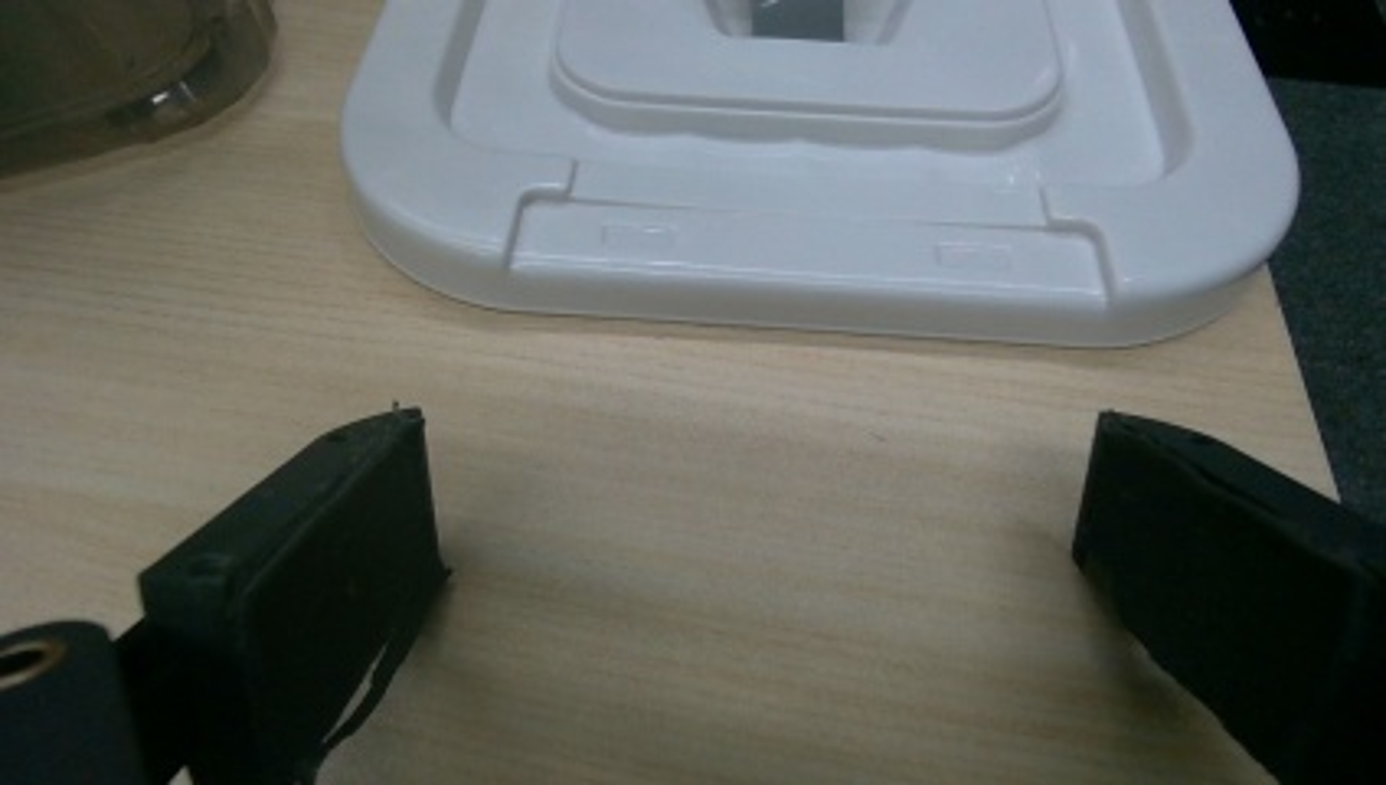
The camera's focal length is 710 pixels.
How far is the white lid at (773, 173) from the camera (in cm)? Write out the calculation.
Real span ≈ 15.4 cm
Edge pixels: (348, 173), (1296, 173)
Span in the image = 1296 - 348 = 948 px
Depth = focal length × real span / span in the image = 710 × 15.4 / 948 = 11.5 cm
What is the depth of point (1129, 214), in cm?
11.1
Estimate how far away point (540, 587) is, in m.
0.095
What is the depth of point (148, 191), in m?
0.132
